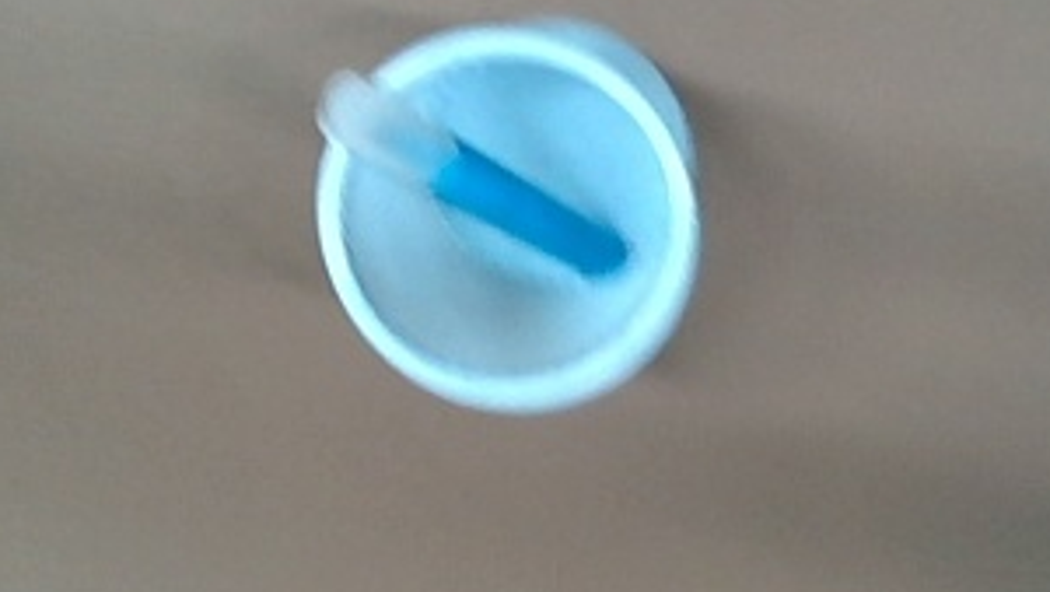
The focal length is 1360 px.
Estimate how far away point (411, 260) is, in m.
0.366
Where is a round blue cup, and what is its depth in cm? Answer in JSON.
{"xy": [512, 334], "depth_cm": 36.8}
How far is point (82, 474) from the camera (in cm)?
45.3
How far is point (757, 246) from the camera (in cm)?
40.7
